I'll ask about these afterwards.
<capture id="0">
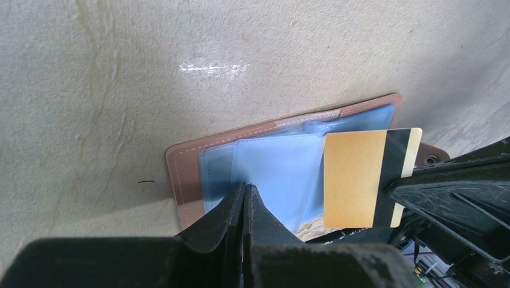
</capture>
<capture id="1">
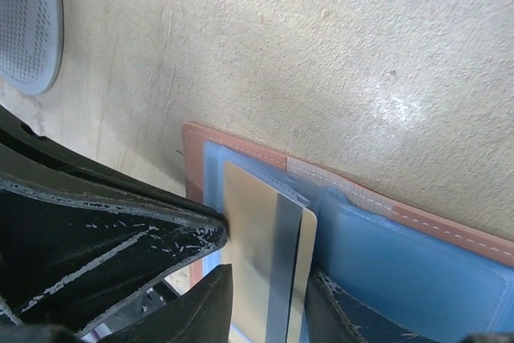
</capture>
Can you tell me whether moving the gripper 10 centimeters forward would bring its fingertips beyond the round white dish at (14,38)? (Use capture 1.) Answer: no
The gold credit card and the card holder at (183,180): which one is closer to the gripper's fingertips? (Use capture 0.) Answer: the card holder
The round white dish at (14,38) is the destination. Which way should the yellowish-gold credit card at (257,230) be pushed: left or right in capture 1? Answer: left
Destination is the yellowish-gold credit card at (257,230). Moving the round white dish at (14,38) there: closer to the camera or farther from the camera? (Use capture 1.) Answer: closer
